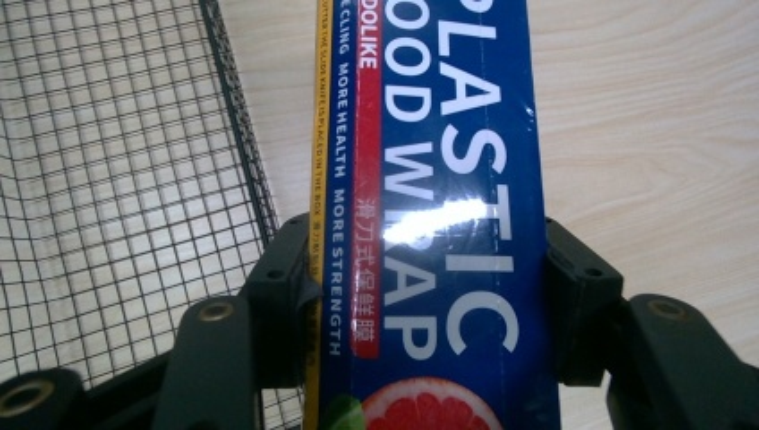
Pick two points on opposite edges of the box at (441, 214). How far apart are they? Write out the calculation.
Physical size ≈ 5.0 cm
Endpoints: (312, 214), (543, 214)
Size in the image = 543 − 312 = 231 px
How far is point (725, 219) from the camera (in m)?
0.294
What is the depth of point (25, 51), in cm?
25.1
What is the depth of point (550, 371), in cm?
7.7
